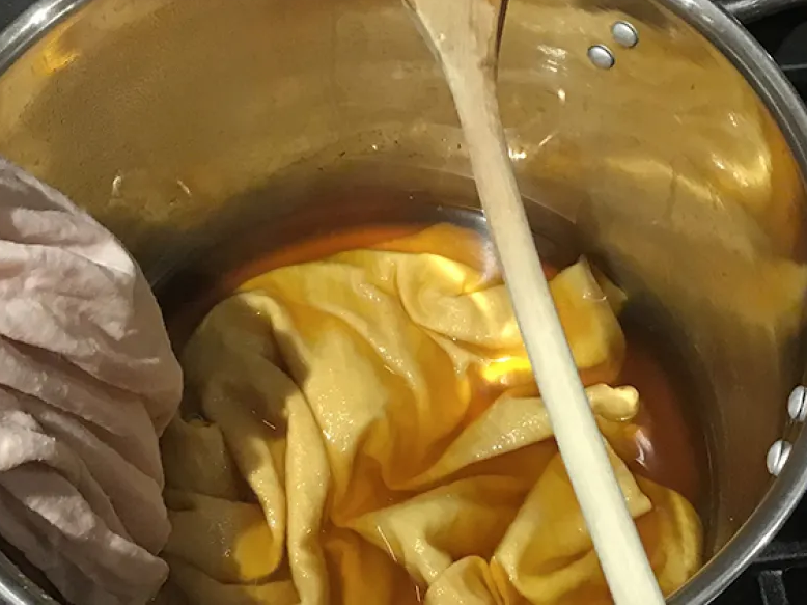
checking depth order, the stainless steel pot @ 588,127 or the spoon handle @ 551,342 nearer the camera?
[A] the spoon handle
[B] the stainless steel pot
A
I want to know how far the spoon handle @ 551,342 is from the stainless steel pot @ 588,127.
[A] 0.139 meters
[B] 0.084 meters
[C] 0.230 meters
A
